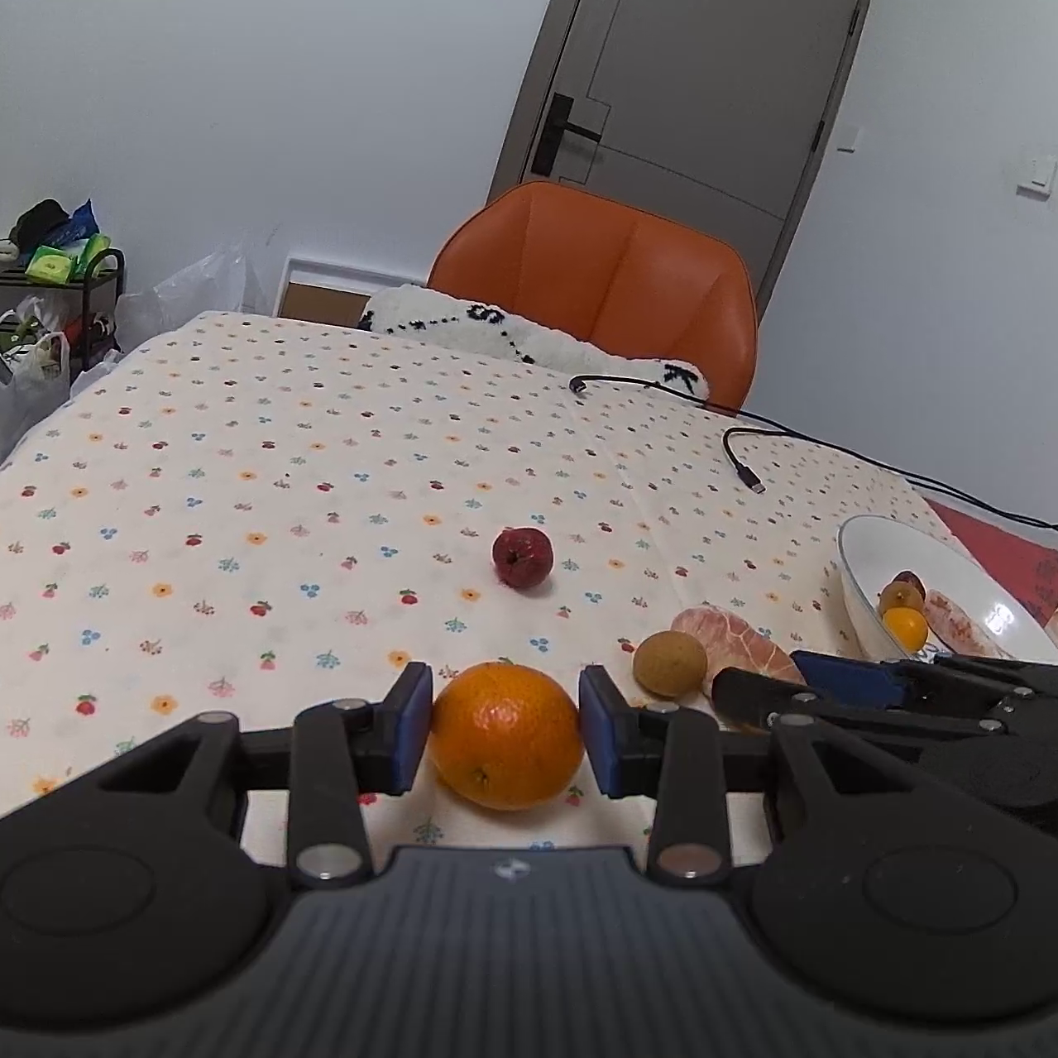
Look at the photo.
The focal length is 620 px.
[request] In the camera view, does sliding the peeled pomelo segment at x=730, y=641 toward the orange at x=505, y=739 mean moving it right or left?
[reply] left
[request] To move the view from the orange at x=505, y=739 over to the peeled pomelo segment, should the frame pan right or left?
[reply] right
